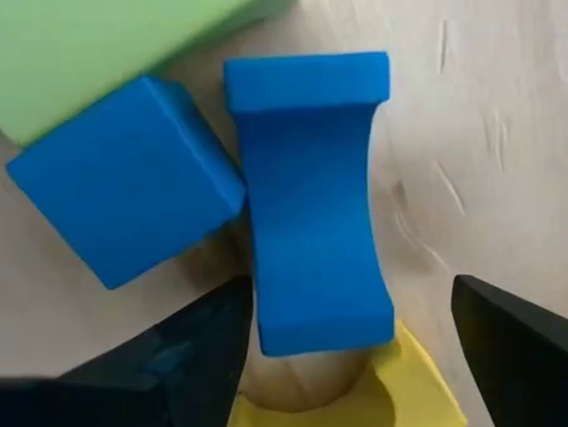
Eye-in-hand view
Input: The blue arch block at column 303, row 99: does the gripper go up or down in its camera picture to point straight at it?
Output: Move up in the image.
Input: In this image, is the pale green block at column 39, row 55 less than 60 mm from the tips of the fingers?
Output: no
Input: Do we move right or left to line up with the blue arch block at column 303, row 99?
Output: Left, judging by the image.
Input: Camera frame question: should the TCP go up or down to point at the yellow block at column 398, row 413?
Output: It has to go down to point at the yellow block at column 398, row 413.
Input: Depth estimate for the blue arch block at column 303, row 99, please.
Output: I'd estimate 72 mm.
